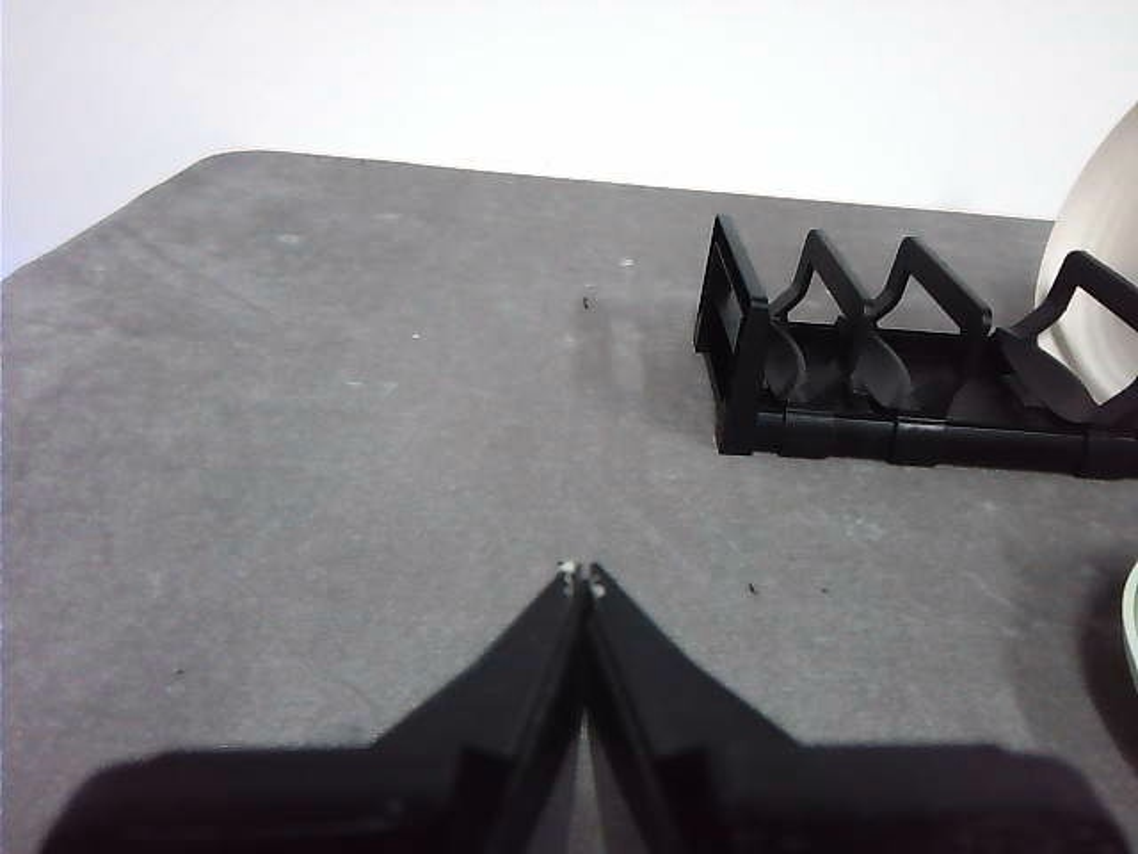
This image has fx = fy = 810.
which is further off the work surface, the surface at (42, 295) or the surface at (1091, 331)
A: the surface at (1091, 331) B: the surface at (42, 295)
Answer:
A
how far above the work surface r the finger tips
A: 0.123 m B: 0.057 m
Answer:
A
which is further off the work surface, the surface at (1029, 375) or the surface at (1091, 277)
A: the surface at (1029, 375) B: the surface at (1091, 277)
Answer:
B
